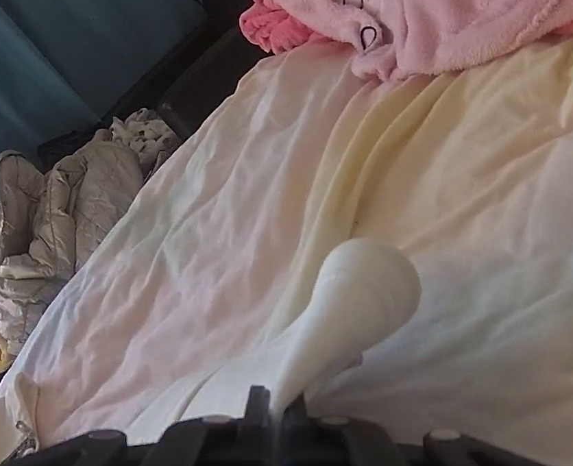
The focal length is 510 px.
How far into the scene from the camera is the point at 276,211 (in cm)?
42.4

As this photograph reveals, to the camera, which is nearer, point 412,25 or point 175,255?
point 412,25

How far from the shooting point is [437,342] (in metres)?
0.248

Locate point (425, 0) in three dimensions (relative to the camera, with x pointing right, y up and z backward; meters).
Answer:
(0.124, 0.209, -0.413)

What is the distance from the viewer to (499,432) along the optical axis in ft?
0.628

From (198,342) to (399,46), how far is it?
328 millimetres

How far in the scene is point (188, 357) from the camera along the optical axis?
0.368 meters

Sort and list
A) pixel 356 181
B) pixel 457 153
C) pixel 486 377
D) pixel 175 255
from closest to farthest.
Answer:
1. pixel 486 377
2. pixel 457 153
3. pixel 356 181
4. pixel 175 255

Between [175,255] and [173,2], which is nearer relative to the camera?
[175,255]

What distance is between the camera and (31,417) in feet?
1.408

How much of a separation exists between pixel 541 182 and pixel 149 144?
46.04 inches

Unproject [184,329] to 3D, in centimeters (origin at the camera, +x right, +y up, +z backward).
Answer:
(-8.1, -7.6, -39.6)

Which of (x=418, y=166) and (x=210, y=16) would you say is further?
(x=210, y=16)

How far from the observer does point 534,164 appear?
287 millimetres

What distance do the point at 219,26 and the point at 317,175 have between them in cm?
152.3

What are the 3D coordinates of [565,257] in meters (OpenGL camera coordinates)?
(0.141, -0.010, -0.231)

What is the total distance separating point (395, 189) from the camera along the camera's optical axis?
0.363 metres

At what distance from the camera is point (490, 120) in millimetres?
335

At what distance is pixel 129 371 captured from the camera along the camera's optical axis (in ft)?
1.315

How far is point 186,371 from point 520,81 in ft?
1.071

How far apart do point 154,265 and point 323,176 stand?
0.195 m

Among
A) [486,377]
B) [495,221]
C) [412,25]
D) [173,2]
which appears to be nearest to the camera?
[486,377]

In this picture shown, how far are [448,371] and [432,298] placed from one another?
0.050 m
